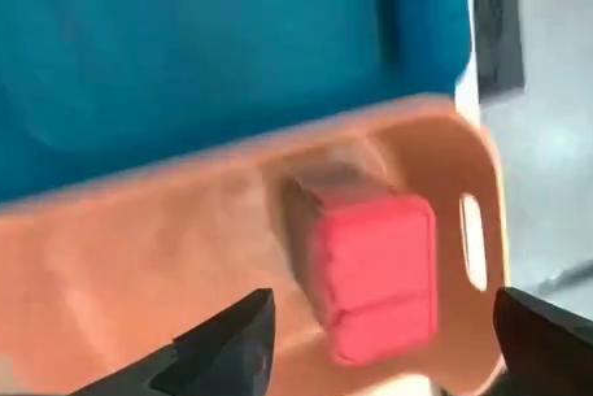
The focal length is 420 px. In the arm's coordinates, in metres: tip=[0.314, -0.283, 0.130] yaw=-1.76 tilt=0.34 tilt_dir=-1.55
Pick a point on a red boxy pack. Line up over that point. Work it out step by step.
Red boxy pack: pixel (371, 277)
Going straight down, the gripper lands at: (336, 253)
Gap right in the image ≈ 0.014 m
Gap up in the image ≈ -0.011 m
Image right, in the arm's axes = (cos(yaw), sin(yaw)) = (cos(-1.76), sin(-1.76)) = (-0.188, -0.982)
Image up, in the arm's axes = (-sin(yaw), cos(yaw)) = (0.982, -0.188)
Move = gap right × image right + gap up × image up = 0.014 × (-0.188, -0.982) + (-0.011) × (0.982, -0.188) = (-0.013, -0.012) m
Goal = tip + move = (0.314, -0.283) + (-0.013, -0.012) = (0.301, -0.295) m
Length of the move = √((-0.013)² + (-0.012)²) = 0.018 m
Already lined up (within 0.02 m)? 0.018 < 0.02, so yes
